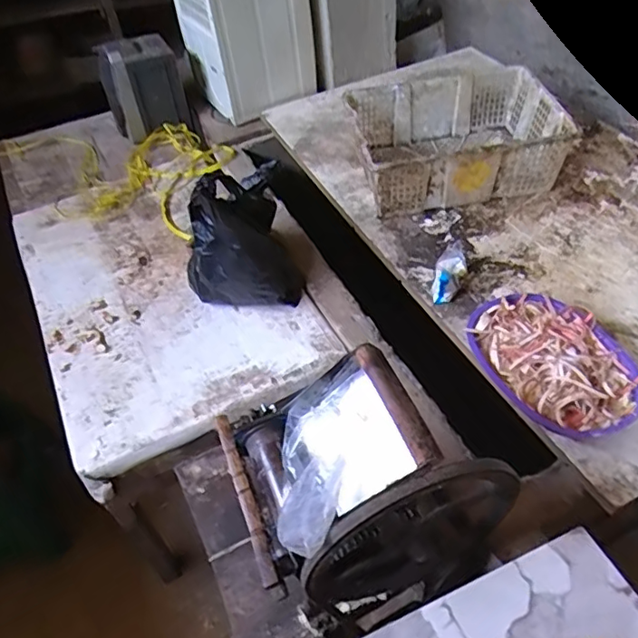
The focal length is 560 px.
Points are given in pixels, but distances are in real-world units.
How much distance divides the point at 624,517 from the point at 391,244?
0.702 meters

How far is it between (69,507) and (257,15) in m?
1.373

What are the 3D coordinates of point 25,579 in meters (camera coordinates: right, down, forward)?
(-0.708, 0.630, 1.354)

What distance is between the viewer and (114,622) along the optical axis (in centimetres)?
134.7

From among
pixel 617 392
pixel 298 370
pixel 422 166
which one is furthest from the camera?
pixel 422 166

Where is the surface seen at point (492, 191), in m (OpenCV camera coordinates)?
(0.411, -0.301, 1.326)

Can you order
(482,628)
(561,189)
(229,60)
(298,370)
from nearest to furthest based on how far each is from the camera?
(482,628) → (298,370) → (561,189) → (229,60)

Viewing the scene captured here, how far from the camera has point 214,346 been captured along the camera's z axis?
1.152 m

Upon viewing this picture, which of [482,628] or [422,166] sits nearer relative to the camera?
[482,628]

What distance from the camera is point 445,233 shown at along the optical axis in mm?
1285

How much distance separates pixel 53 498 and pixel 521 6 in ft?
6.117

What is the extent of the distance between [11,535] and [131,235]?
78.5cm

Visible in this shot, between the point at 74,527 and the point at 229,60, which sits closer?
the point at 74,527

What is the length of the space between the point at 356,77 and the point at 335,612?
1573mm

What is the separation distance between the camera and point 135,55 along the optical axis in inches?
66.06

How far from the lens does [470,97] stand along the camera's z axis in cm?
147.7

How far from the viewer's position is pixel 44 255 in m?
1.404

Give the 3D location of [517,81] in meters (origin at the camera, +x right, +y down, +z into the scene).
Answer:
(0.510, -0.613, 1.444)

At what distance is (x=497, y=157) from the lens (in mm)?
1250

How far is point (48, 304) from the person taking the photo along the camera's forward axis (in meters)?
1.274

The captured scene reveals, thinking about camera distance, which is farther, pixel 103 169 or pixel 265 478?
pixel 103 169

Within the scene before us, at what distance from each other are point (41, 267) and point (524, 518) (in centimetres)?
119.9

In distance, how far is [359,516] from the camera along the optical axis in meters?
0.523
